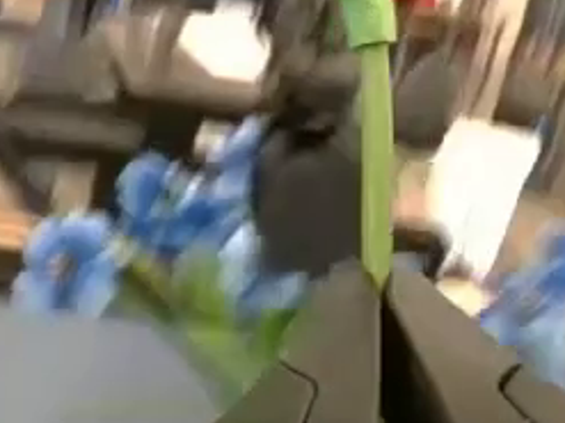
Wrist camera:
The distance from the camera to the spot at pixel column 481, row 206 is 3.32 m.
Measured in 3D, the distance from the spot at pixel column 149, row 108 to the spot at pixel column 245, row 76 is 0.20 m.
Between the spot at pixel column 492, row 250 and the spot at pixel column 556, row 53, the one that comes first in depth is the spot at pixel column 492, row 250.
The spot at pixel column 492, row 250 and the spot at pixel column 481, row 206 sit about 0.22 m from each other.
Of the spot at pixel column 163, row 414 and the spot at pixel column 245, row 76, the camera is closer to the spot at pixel column 163, row 414.
